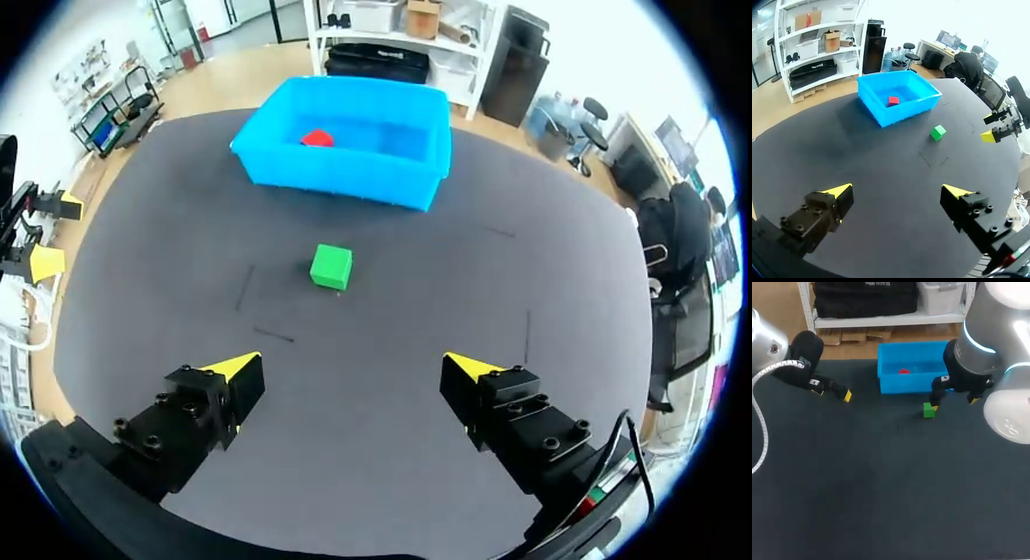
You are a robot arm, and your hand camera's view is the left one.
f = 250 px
Q1. Roughly how much farther back than the spot at pixel (240, 372) is the box seen at (341, 175) in inches? Leave out the unit.
A1. 6

Q2. Roughly how much farther back than the green cube seen at (330, 266) is the spot at pixel (203, 187) in inches? Leave out the unit.
A2. 3

Q3. Roughly how much farther back than the spot at pixel (484, 377) is the spot at pixel (221, 275) in inches? Leave out the unit.
A3. 6

